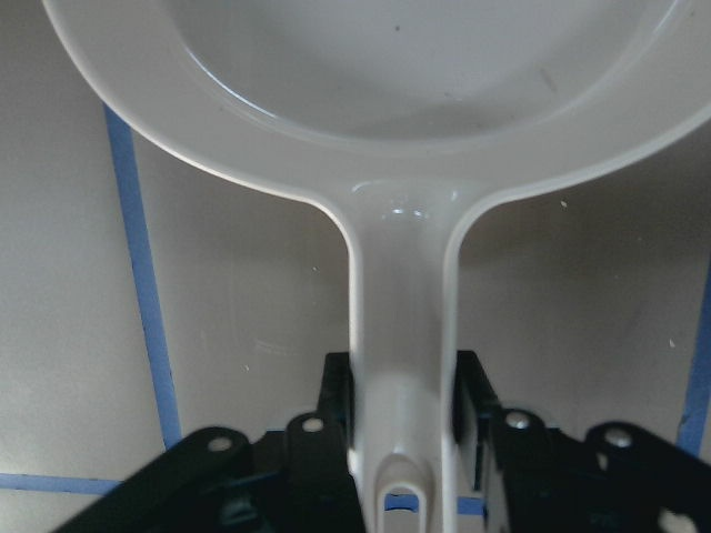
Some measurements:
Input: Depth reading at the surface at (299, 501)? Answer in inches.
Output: ~3.1 inches
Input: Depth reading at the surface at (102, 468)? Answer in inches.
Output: ~10.3 inches
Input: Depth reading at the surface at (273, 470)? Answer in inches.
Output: ~4.0 inches
